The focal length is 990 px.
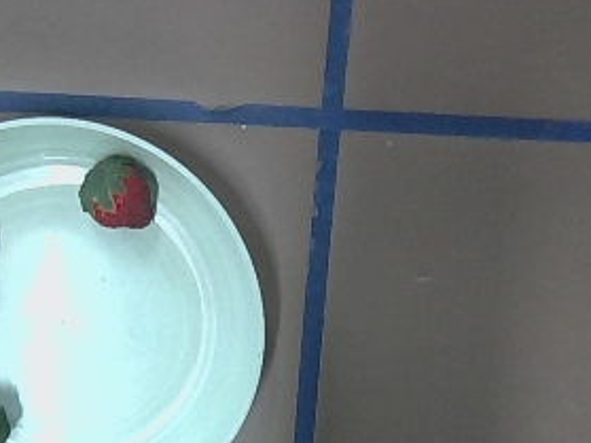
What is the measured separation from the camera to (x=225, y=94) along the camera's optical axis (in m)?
0.473

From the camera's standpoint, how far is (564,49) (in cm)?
47.6

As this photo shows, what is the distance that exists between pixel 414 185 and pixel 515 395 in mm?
116

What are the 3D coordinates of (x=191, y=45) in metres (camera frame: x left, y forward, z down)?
(0.049, 0.470, -0.081)

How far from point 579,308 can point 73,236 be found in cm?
24.6

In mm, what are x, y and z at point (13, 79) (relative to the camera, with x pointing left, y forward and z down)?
(133, 469, -67)

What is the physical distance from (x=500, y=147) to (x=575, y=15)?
0.065m

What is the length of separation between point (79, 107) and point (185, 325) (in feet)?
0.380

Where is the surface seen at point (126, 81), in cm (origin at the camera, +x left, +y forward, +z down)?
(8.0, 47.1, -6.6)

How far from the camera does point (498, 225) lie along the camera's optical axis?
0.485 meters

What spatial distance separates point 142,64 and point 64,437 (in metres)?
0.187

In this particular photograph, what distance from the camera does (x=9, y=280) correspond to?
1.556ft

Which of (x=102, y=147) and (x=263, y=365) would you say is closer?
(x=102, y=147)

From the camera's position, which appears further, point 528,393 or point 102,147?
point 528,393

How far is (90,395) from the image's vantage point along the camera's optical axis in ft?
1.582

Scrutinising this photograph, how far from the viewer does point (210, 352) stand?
47.7cm

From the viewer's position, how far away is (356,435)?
495 mm

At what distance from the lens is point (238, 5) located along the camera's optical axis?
0.469 m

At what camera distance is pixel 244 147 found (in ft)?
1.562

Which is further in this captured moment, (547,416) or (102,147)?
(547,416)

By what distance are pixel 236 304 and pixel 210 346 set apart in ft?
0.084
